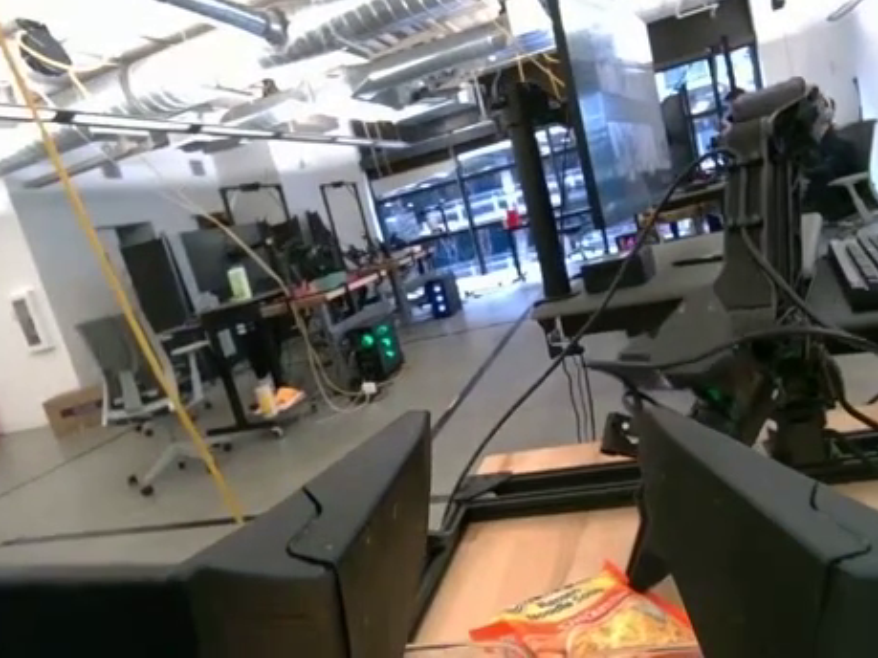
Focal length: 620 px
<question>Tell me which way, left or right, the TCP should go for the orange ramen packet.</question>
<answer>right</answer>
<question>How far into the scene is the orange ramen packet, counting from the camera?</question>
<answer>around 0.459 m</answer>
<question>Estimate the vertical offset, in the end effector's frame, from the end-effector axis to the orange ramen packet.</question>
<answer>down by 0.311 m</answer>
